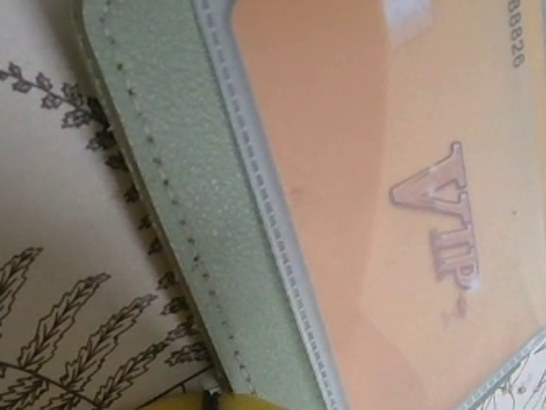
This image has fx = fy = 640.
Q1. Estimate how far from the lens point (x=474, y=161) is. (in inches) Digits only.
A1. 4.2

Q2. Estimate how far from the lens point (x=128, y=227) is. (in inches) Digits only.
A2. 3.1

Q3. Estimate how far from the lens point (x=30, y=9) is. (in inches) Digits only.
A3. 2.5

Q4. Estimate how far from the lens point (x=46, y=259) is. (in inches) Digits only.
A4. 2.8

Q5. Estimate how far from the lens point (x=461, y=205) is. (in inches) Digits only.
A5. 4.2

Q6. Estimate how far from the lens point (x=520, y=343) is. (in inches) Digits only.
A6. 5.3

